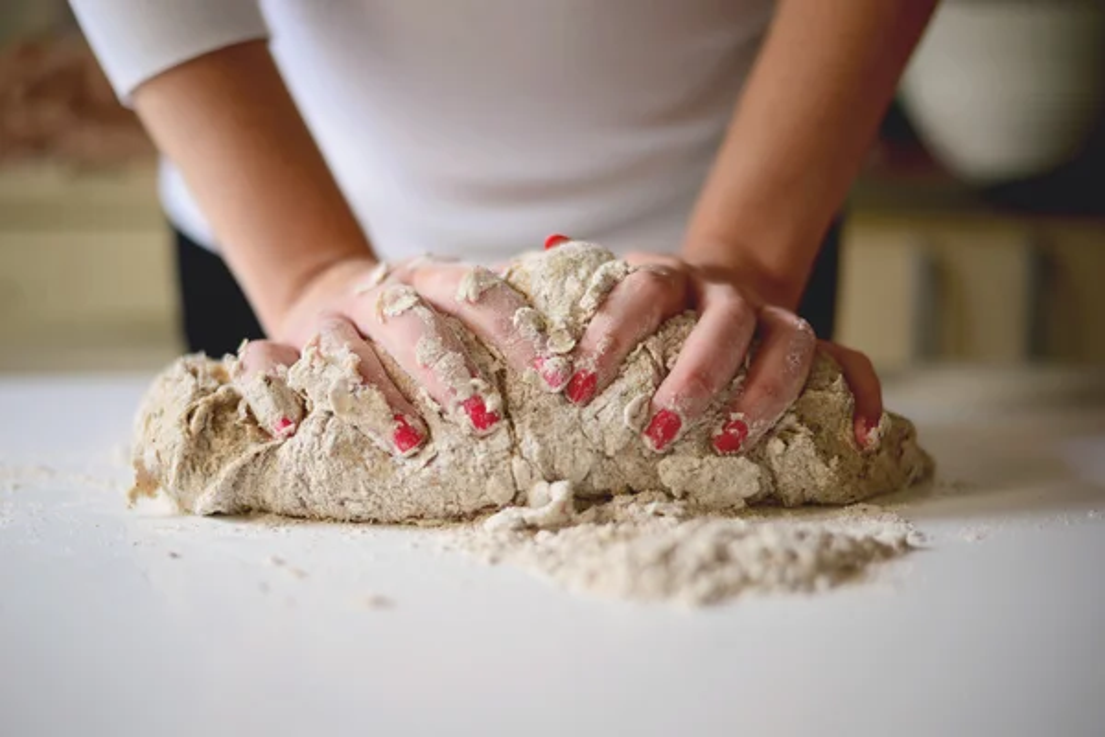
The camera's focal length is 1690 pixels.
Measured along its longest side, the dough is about 370 millimeters.
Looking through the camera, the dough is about 803 millimeters away.
